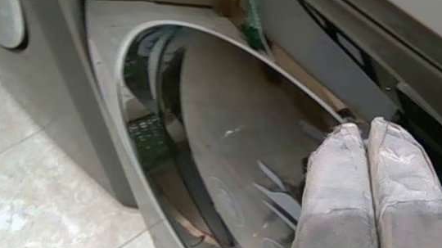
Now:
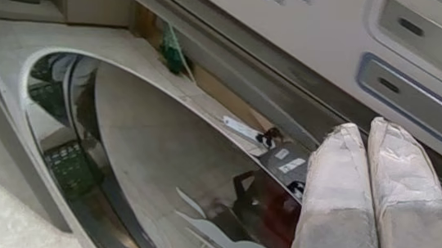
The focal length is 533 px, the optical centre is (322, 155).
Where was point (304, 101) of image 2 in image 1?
[423, 68]
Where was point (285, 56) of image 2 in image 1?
[412, 24]
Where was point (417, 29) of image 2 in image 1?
out of view
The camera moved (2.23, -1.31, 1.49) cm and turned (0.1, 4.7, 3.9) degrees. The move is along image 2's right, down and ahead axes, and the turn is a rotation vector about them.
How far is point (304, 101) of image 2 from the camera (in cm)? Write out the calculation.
In image 1: (423, 68)
Lens distortion: small
With the camera's turn undone = (423, 68) rotated by (-0.1, -4.7, -3.9) degrees = (372, 65)
Parallax in x = 372 − 304 = 68 px
Pixels from centre = 372 − 322 = 50 px
Depth = (focal length × move right − pixels from centre × move ahead) ÷ parallax = (533 × 2.23 − 50 × 1.49) ÷ 68 = (1188.59 − 74.5) ÷ 68 = 1114.09 ÷ 68 = 16.4 cm
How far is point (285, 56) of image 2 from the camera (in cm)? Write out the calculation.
In image 1: (412, 24)
Lens distortion: small
With the camera's turn undone = (412, 24) rotated by (-0.1, -4.7, -3.9) degrees = (359, 22)
Parallax in x = 359 − 285 = 74 px
Pixels from centre = 359 − 322 = 37 px
Depth = (focal length × move right − pixels from centre × move ahead) ÷ parallax = (533 × 2.23 − 37 × 1.49) ÷ 74 = (1188.59 − 55.13) ÷ 74 = 1133.46 ÷ 74 = 15.3 cm
